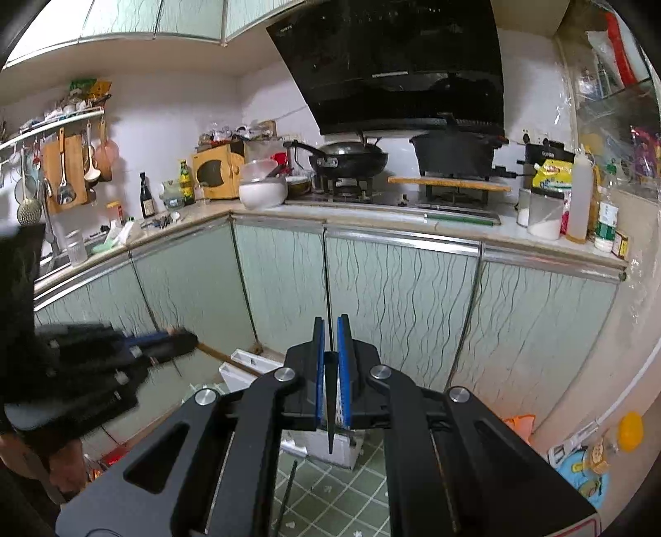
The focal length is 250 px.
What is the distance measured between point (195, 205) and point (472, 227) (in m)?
1.279

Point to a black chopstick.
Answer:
[330,409]

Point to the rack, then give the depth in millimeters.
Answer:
(344, 453), 303 millimeters

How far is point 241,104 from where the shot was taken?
145.8cm

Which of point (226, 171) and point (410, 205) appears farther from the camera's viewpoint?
point (226, 171)

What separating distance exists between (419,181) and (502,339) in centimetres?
52.3

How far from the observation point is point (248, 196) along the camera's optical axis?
877 mm

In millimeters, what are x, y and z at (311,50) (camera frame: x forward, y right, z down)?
(783, -71, -902)

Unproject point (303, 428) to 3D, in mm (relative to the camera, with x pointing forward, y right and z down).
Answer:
(66, -7, 50)

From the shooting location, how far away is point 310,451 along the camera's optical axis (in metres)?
0.349

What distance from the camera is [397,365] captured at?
0.797 meters

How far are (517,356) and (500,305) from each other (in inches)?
7.13

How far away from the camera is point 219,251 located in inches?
38.30

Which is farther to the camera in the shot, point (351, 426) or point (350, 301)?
point (350, 301)

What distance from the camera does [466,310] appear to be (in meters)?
0.593

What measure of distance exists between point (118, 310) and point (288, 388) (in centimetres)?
88.3

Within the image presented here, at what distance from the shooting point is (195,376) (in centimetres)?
93.2

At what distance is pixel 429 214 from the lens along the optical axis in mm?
641
